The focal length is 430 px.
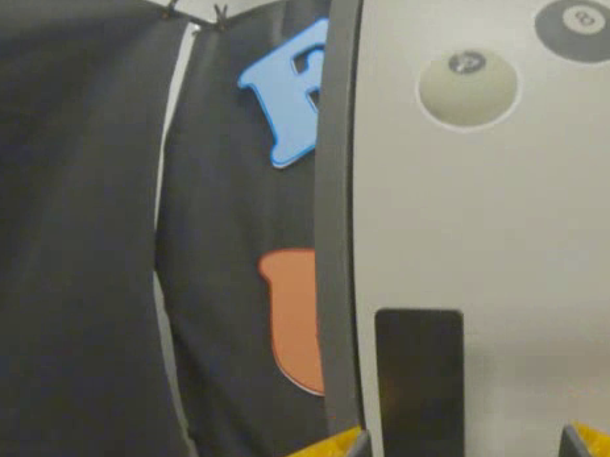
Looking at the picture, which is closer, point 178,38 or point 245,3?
point 178,38

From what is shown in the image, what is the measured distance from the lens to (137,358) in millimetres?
1037

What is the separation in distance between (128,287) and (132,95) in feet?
1.971

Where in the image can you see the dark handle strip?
[422,440]

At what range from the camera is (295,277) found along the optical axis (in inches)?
38.05

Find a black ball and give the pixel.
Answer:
(582,30)

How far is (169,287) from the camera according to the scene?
3.775 feet

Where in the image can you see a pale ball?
(467,87)

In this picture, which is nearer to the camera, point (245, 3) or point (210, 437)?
point (210, 437)

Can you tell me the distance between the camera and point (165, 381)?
3.545 feet

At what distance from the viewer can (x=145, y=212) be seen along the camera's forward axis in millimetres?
1144

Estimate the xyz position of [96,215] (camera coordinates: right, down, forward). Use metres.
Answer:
(-0.560, -0.052, 1.010)

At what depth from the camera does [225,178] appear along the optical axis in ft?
3.536

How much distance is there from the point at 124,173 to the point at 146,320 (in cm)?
44.9

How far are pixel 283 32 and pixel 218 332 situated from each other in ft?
2.946

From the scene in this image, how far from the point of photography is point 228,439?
1.037 metres

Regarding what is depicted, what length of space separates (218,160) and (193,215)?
0.176 meters

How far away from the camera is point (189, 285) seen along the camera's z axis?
1113mm

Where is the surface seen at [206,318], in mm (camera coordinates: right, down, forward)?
(-272, 255, 1079)
